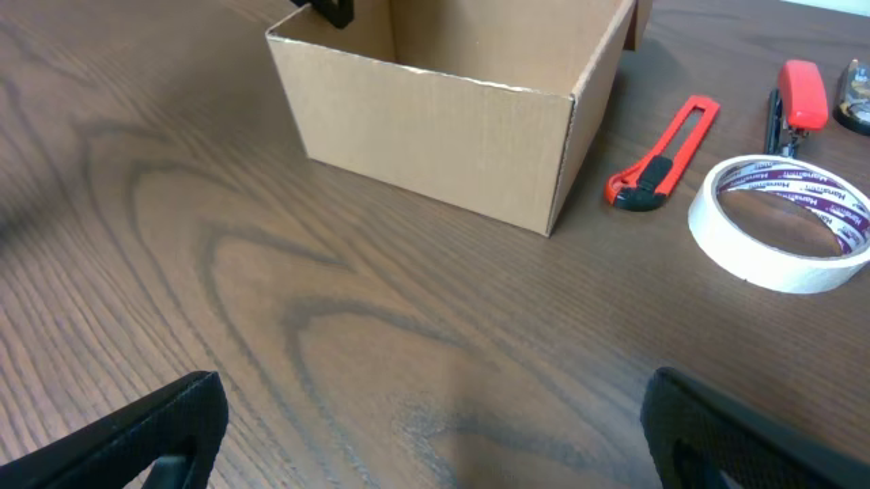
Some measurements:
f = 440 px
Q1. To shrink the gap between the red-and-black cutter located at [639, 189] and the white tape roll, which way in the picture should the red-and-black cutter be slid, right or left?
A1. right

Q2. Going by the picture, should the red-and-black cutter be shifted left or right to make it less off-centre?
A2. left

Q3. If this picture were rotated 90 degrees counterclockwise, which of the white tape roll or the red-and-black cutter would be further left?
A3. the red-and-black cutter

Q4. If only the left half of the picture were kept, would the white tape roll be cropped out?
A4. yes

